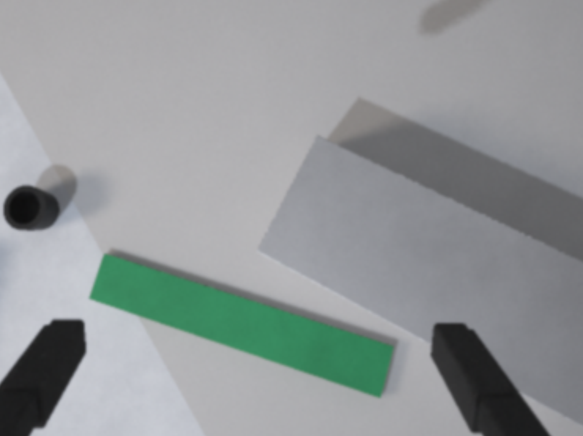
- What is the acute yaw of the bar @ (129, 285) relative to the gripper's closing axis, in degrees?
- around 16°
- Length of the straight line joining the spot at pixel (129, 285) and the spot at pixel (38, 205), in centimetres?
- around 9 centimeters
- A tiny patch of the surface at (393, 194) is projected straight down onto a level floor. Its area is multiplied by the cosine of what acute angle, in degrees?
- around 0°
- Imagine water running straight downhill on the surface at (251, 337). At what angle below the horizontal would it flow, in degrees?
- around 0°
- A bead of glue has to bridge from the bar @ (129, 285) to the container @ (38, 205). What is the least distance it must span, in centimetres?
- around 5 centimeters
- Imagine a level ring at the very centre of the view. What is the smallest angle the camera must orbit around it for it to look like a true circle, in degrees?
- around 7°
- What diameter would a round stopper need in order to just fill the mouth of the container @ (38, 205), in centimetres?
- around 2 centimeters
